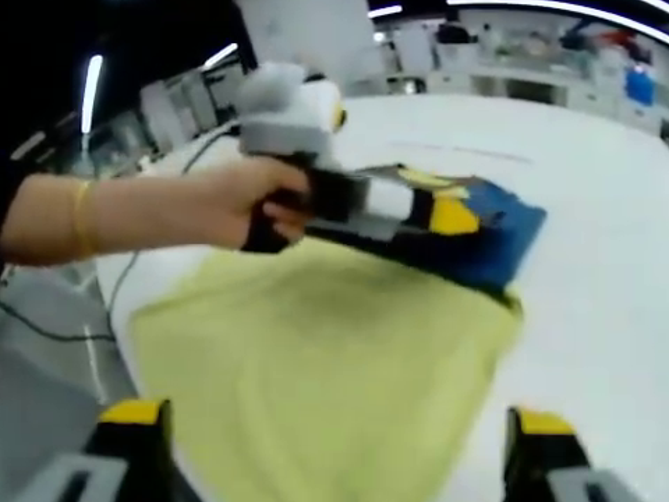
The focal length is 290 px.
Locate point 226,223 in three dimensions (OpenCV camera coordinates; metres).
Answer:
(-0.074, -0.019, 0.191)

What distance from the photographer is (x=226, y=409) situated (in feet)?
0.617

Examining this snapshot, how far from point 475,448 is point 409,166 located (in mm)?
394

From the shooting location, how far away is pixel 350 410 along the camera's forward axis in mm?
169

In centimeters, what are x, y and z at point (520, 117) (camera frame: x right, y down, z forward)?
(43.4, -32.0, 53.8)

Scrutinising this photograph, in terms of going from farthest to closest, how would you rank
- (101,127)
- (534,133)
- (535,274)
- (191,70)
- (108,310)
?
(191,70) > (101,127) > (534,133) > (108,310) > (535,274)

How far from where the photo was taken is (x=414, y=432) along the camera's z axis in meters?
0.146

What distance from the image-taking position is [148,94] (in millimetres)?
3990

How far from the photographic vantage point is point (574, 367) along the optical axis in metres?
0.137

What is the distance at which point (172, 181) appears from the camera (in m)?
0.181

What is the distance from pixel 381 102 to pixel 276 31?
2553 mm

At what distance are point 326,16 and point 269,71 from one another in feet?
10.486

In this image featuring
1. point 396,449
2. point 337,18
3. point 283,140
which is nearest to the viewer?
point 396,449

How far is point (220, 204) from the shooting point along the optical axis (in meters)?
0.184

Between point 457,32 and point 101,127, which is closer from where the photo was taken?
point 457,32

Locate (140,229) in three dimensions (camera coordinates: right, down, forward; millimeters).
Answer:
(-141, -18, 179)

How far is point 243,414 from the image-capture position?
0.182 m

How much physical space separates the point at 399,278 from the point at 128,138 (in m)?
5.793

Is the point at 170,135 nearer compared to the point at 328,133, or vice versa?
the point at 328,133

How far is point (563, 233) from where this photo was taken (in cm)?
23.4

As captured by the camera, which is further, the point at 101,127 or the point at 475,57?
the point at 101,127

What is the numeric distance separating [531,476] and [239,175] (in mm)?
206

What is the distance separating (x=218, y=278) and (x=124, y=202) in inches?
6.67
